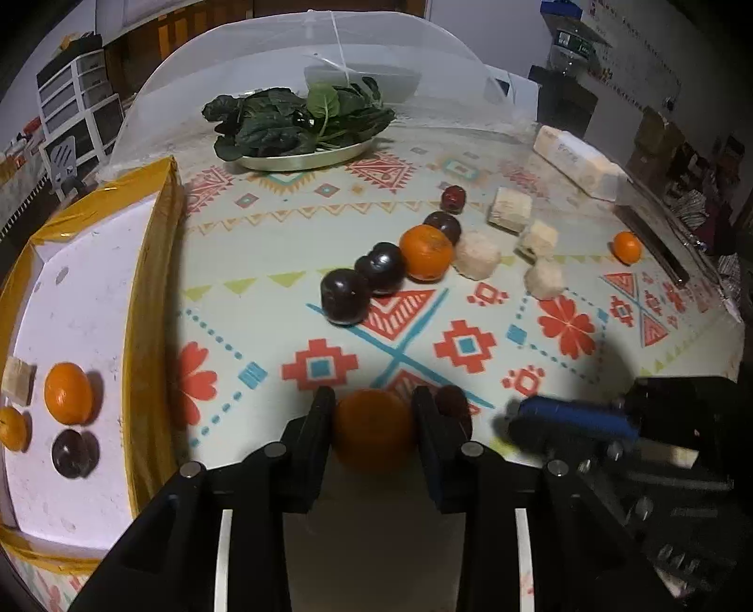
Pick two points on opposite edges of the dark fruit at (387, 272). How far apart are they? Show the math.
Real size ~ 2.5 cm
Edge pixels: (370, 251), (399, 287)
Size in the image = sqrt((399 - 370)**2 + (287 - 251)**2) = 46 px
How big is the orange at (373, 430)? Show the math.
Real size ~ 3.0 cm
Edge pixels: (332, 430), (414, 430)
Size in the image = 414 - 332 = 82 px
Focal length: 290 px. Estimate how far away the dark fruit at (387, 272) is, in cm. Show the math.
Depth = focal length * real size / size in the image = 290 * 2.5 / 46 = 15.8 cm
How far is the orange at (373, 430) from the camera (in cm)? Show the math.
Depth = focal length * real size / size in the image = 290 * 3.0 / 82 = 10.6 cm
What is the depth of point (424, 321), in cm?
15.9
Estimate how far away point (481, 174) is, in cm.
27.8
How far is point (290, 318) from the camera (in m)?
0.15
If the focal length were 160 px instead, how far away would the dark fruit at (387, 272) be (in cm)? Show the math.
Depth = focal length * real size / size in the image = 160 * 2.5 / 46 = 8.7 cm
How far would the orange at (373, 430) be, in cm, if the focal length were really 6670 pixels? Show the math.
Depth = focal length * real size / size in the image = 6670 * 3.0 / 82 = 244.0 cm
